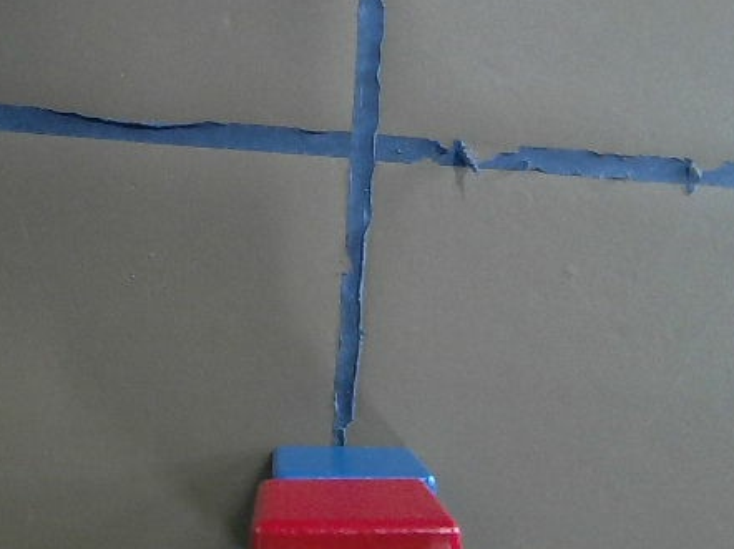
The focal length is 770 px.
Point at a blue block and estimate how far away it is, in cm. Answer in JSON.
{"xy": [294, 460], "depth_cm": 25.9}
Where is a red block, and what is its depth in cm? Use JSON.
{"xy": [316, 514], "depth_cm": 19.6}
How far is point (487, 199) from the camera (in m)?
0.289
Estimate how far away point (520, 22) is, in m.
0.292
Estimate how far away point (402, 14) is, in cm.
29.0
